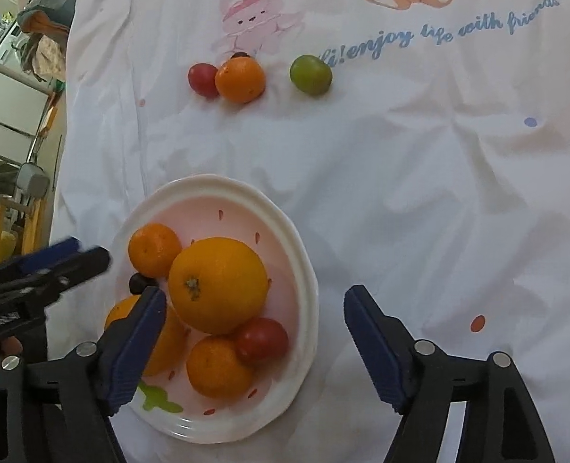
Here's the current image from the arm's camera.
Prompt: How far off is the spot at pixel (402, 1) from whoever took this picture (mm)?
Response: 187

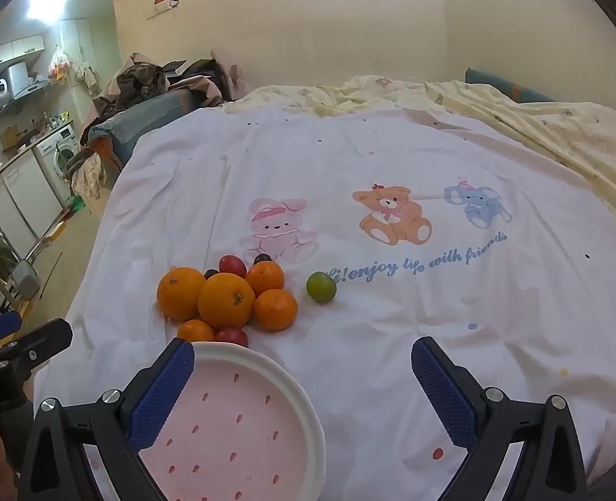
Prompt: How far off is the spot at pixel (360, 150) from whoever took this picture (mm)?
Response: 530

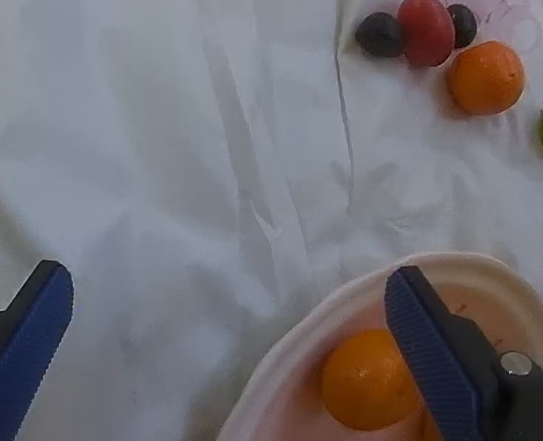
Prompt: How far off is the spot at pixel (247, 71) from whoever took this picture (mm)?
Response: 182

